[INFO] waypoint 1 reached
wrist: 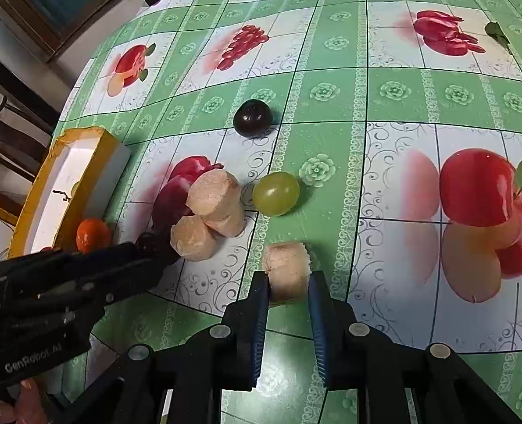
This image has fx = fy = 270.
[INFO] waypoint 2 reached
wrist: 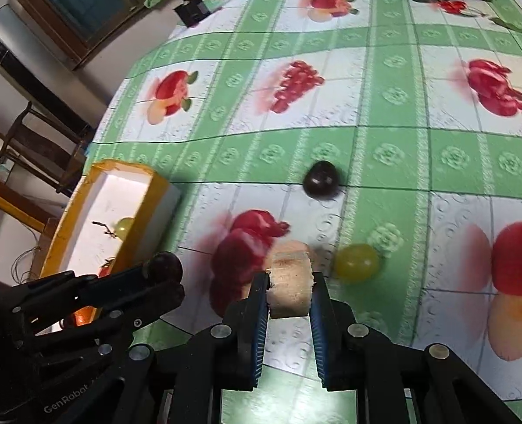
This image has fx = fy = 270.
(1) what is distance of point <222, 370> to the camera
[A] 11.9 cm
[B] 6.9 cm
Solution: B
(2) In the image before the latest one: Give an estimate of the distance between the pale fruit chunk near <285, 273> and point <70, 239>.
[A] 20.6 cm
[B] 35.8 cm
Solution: A
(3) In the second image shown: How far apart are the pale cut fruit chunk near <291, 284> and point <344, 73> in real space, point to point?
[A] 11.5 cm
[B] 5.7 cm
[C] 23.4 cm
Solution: C
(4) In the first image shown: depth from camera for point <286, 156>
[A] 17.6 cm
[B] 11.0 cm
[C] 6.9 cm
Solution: A
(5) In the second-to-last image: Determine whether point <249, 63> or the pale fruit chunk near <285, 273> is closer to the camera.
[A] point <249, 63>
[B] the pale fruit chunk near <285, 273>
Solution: B
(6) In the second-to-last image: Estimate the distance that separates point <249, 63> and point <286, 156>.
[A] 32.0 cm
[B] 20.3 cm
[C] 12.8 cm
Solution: C
